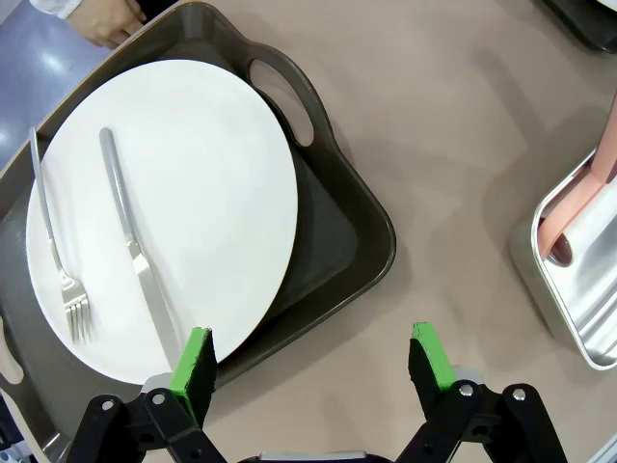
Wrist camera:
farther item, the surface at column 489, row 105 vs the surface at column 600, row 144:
surface at column 489, row 105
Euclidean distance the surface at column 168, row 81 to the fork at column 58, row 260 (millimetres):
176
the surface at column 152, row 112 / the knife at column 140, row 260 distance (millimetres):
120
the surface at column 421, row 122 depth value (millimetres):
242
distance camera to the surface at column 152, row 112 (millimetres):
255
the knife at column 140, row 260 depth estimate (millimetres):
244
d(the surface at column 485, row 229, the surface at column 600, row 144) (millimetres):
103
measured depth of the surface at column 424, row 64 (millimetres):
247
